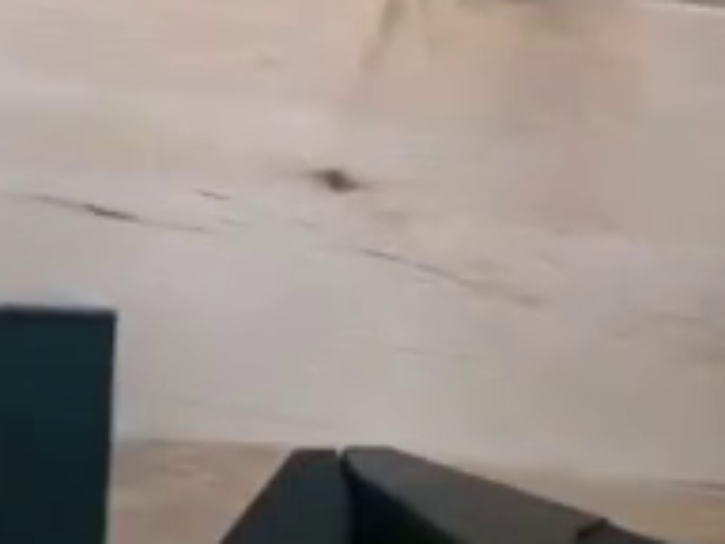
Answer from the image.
Estimate how far from the lens the point at (602,307) is. [centimeters]

23.4

If you measured straight from the point at (602,307) to the point at (704,304) with a ruler, what would you get? [centimeters]

2.0

What's the distance from my viewpoint to the point at (277,391)? [centimeters]

21.7

how far is the point at (217,137) from the point at (277,391) in real life
[centimeters]

4.6

